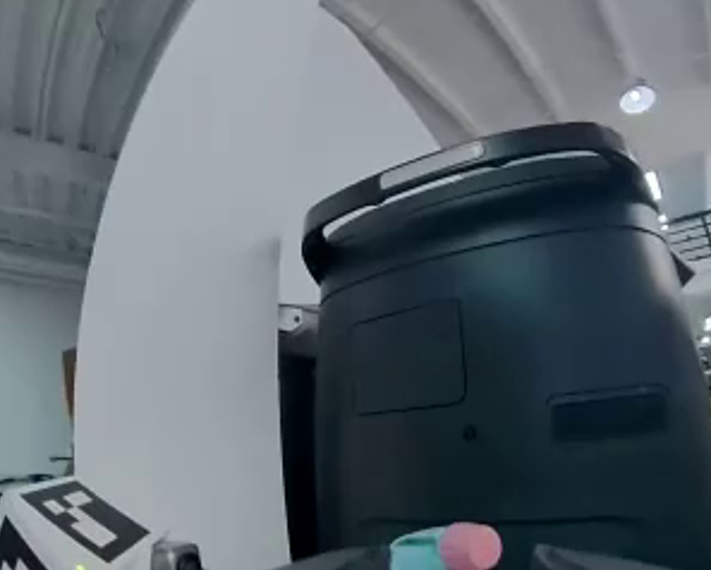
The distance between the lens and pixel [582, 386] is 29.5cm.
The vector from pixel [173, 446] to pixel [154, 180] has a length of 31.6cm.
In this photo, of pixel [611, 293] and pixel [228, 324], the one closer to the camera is pixel [611, 293].
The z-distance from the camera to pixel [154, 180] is 45.9cm.
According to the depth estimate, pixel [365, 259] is 51.4cm from the camera.
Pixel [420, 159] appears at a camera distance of 42.5cm.
